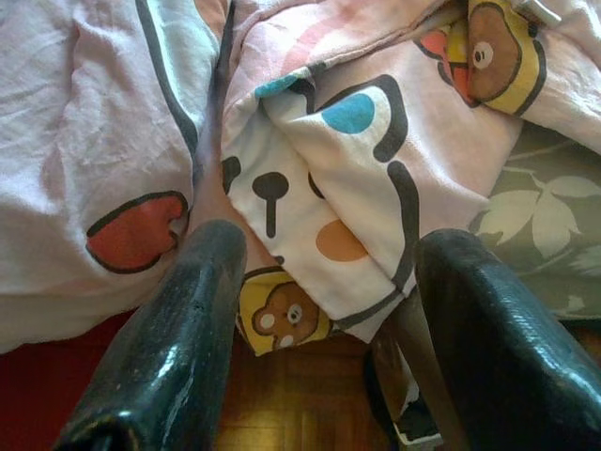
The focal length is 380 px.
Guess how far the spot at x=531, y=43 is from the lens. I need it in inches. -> Approximately 7.9 in
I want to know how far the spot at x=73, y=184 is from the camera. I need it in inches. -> Approximately 7.4 in
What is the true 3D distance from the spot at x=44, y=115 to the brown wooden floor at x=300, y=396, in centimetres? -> Approximately 53.1 cm
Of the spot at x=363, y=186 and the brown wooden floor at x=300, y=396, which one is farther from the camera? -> The brown wooden floor at x=300, y=396
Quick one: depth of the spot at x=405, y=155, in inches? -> Approximately 7.9 in
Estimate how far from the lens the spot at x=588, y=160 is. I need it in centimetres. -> Approximately 23.4 cm
